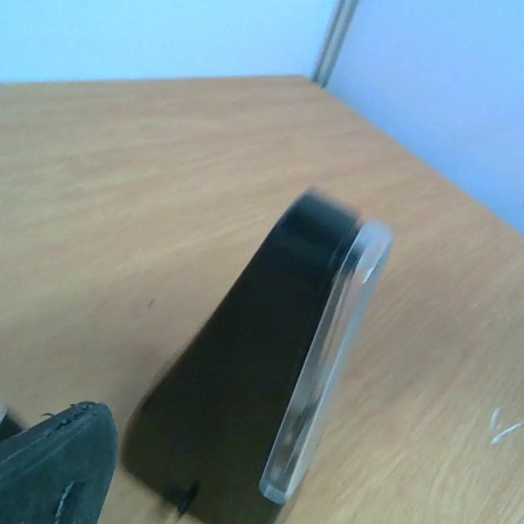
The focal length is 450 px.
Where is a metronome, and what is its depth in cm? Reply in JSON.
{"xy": [223, 438], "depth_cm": 21.2}
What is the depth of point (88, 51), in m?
0.55
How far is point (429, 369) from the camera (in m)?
0.41
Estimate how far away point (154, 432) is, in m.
0.23
